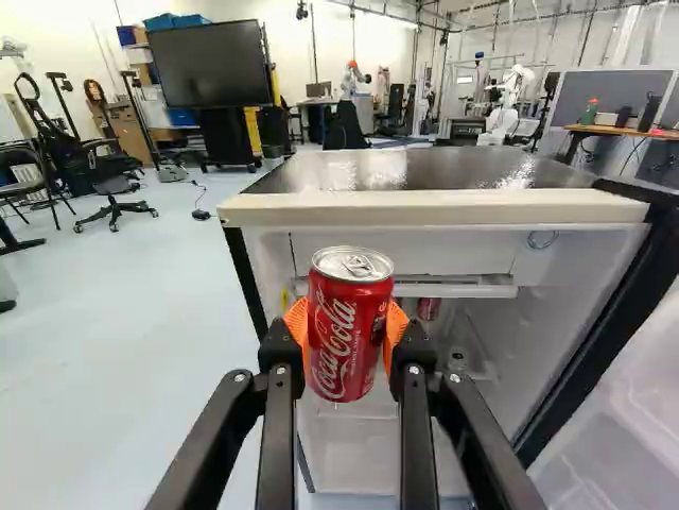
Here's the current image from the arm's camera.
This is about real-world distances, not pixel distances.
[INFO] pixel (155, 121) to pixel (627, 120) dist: 21.1 ft
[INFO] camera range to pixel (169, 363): 3.3 ft
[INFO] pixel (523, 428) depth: 1.3 ft
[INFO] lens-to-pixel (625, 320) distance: 0.9 ft
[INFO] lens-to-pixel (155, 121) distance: 14.5 ft
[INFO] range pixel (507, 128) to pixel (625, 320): 9.0 ft
